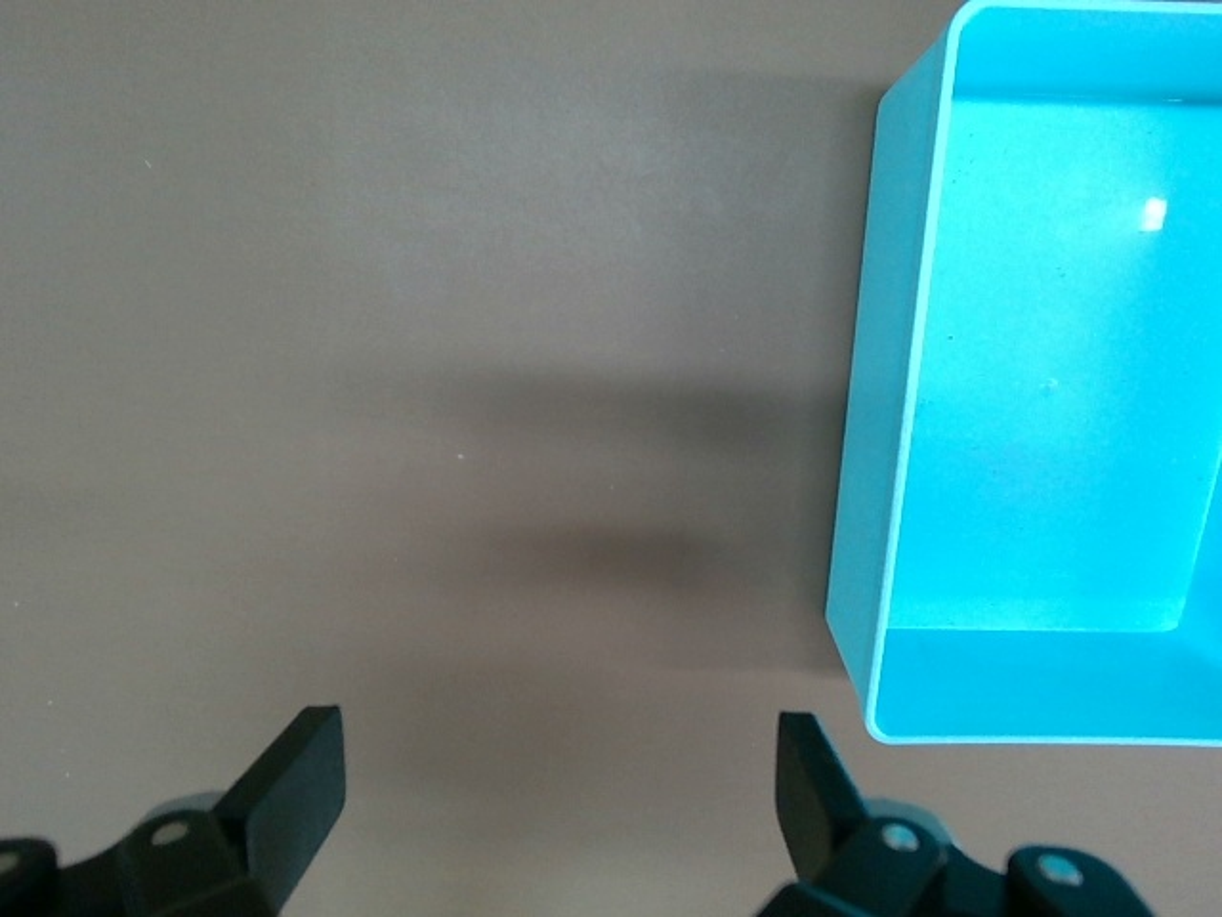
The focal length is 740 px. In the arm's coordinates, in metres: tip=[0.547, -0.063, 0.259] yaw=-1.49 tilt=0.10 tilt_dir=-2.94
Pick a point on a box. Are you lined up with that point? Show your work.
Box: at (1024, 591)
Where the gripper would land: (586, 466)
Error right in the image ≈ 0.261 m
Error up in the image ≈ -0.081 m
Image right, in the arm's axes = (cos(yaw), sin(yaw)) = (cos(-1.49), sin(-1.49)) = (0.081, -0.997)
Image up, in the arm's axes = (-sin(yaw), cos(yaw)) = (0.997, 0.081)
Move = error right × image right + error up × image up = 0.261 × (0.081, -0.997) + (-0.081) × (0.997, 0.081) = (-0.060, -0.267) m
Goal = tip + move = (0.547, -0.063) + (-0.060, -0.267) = (0.487, -0.330) m
Distance to move = √((-0.060)² + (-0.267)²) = 0.274 m
Lined up (within 0.02 m)? 0.274 ≥ 0.02, so no
